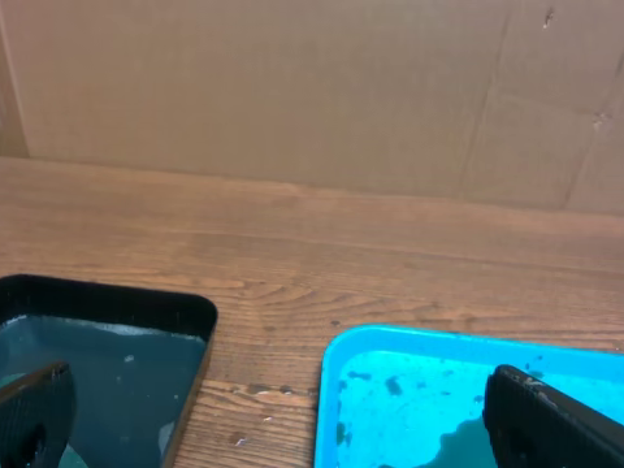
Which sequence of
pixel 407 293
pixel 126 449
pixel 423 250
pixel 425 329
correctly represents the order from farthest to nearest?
1. pixel 423 250
2. pixel 407 293
3. pixel 425 329
4. pixel 126 449

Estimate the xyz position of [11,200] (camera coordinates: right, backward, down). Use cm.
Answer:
(-38.3, -50.7, -4.2)

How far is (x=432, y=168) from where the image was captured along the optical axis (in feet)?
1.958

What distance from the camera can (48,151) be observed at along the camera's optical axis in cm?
62.9

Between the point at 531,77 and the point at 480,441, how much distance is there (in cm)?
44.3

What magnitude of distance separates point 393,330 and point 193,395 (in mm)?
157

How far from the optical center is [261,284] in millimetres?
402

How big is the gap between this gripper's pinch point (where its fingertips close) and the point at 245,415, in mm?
202

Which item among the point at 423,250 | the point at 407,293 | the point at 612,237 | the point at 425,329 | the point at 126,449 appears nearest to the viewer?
the point at 126,449

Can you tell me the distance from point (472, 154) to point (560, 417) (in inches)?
21.86

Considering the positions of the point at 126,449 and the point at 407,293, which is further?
the point at 407,293

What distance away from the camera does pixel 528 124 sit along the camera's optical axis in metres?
0.560

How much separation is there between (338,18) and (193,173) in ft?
0.960

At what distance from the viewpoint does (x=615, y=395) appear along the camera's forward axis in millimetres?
318

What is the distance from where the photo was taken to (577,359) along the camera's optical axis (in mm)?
332

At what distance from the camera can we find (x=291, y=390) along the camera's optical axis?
29.6 centimetres

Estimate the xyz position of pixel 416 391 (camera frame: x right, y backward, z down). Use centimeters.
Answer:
(7.3, -30.2, 11.1)

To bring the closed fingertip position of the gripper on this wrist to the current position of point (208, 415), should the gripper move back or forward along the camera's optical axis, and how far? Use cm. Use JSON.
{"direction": "forward", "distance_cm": 17.7}

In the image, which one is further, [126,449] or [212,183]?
[212,183]

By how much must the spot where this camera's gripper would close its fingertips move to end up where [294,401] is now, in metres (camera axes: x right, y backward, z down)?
(-0.004, -0.194, 0.081)

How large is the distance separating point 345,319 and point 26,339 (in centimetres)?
25.3

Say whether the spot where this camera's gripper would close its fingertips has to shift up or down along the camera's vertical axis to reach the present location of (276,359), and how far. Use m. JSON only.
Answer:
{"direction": "down", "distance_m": 0.062}

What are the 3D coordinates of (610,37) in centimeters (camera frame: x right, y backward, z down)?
(34.1, -50.6, -22.6)

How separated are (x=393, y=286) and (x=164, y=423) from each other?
0.242 m

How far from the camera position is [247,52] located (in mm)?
539

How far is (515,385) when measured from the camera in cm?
8.8

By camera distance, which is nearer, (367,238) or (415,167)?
(367,238)
